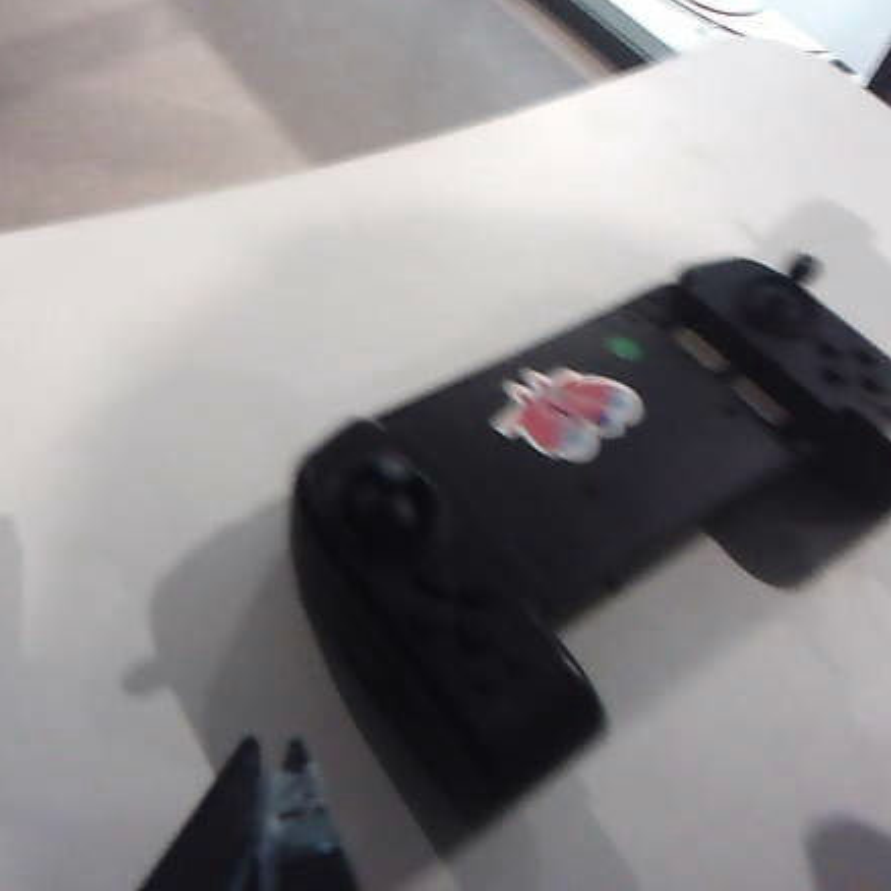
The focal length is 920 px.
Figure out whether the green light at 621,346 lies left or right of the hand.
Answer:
right
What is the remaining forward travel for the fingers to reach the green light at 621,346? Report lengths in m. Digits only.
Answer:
0.224
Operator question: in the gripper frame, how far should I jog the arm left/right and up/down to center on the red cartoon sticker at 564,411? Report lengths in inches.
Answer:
right by 2.9, then down by 2.6
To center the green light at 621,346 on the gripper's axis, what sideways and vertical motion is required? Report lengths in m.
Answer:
right by 0.098, then down by 0.057
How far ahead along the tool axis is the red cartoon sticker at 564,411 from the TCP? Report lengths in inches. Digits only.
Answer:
7.6
